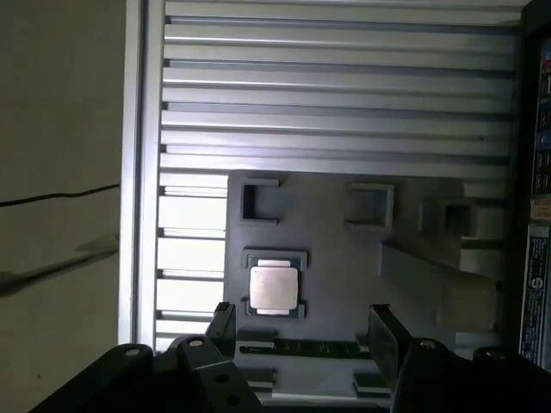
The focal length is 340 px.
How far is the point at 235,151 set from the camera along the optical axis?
0.32 m

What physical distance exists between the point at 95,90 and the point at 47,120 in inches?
7.44

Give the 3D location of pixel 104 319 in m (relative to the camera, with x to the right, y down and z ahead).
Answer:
(-0.590, 0.375, 1.162)

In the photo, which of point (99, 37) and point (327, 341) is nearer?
point (327, 341)

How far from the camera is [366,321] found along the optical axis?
31.5 centimetres

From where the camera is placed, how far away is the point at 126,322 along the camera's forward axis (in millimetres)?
322

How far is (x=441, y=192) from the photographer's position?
1.017 feet

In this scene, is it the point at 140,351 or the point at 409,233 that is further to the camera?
the point at 409,233

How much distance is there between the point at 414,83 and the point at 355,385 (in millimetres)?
281

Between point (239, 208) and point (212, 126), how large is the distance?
0.303 ft

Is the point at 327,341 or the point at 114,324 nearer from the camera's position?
the point at 327,341

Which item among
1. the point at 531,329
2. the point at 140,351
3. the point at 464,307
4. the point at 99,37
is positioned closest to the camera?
the point at 140,351

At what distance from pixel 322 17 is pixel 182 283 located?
28.0 centimetres

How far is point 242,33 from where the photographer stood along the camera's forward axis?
312mm

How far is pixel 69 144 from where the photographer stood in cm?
113.7

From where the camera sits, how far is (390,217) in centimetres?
27.2

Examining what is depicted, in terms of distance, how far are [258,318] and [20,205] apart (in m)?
1.20

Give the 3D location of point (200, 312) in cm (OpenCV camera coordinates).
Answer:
(-7.3, 9.7, 32.4)

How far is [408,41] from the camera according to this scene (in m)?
0.31

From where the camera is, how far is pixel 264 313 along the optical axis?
0.30 m

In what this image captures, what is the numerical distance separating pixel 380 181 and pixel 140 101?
235 millimetres

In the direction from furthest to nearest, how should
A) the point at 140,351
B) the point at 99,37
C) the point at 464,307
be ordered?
the point at 99,37 → the point at 464,307 → the point at 140,351

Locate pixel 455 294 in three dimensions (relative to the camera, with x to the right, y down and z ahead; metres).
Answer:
(0.092, 0.043, 0.174)
